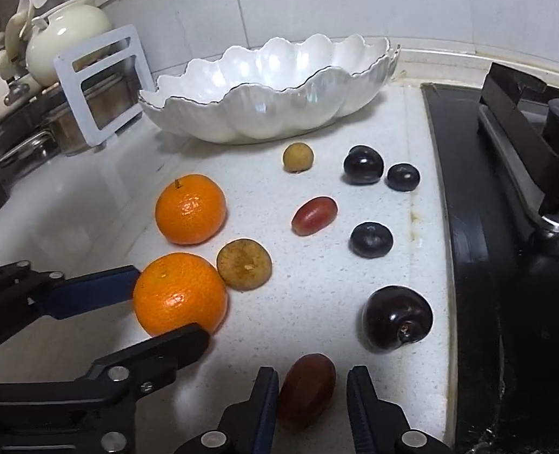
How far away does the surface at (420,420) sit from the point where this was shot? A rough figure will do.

From the viewpoint of this photo, the surface at (420,420) is 102 mm away.

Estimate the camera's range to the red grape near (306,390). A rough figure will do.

The depth of the red grape near (306,390) is 108 mm.

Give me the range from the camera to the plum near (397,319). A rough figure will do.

Relative to the camera, the plum near (397,319) sits at a depth of 118 mm.

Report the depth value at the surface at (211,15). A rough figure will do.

From where the picture was taken, the surface at (211,15) is about 460 mm away.

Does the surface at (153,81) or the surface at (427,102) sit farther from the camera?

Of the surface at (153,81) and the surface at (427,102), the one sitting further away is the surface at (153,81).

